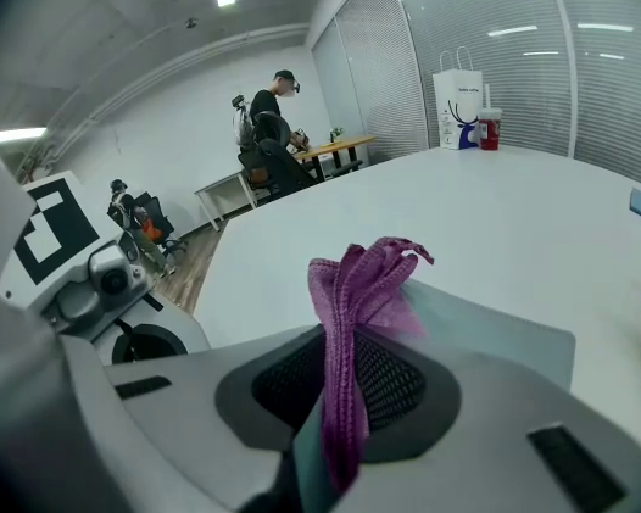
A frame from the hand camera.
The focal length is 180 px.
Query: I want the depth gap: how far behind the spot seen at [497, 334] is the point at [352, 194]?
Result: About 0.296 m.
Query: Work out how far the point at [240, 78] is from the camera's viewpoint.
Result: About 2.260 m.
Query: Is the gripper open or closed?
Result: Closed on the purple fabric
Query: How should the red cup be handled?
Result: Grip it gently around the side and keep it upright in case there is liquid inside.
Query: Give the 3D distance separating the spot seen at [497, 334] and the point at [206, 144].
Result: About 3.932 m.
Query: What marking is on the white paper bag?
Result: It has a dark blue deer-like design with antlers.
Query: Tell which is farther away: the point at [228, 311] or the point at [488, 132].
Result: The point at [488, 132].
